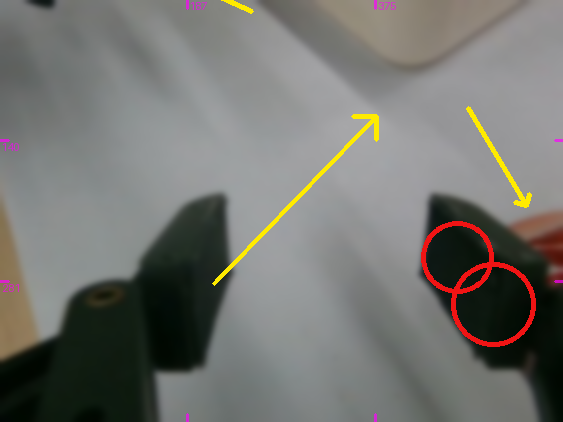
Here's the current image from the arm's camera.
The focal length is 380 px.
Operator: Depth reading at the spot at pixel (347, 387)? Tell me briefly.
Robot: About 13.3 centimetres.
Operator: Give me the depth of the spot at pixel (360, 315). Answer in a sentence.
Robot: That's 14.3 centimetres.
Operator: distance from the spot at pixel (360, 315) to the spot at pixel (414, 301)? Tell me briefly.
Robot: ~2.1 centimetres
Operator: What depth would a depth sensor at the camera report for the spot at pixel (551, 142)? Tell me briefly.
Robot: Looks like 15.7 centimetres.
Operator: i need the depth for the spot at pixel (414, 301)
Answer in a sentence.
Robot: It's roughly 14.1 centimetres from the lens.
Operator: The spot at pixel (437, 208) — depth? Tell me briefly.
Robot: Roughly 9.1 centimetres.
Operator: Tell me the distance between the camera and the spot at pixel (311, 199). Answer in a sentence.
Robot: It's roughly 16.9 centimetres from the lens.
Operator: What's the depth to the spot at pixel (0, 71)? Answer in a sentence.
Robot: I'd say 25.9 centimetres.
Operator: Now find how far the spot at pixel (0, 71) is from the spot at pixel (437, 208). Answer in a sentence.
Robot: They're about 29.1 centimetres apart.
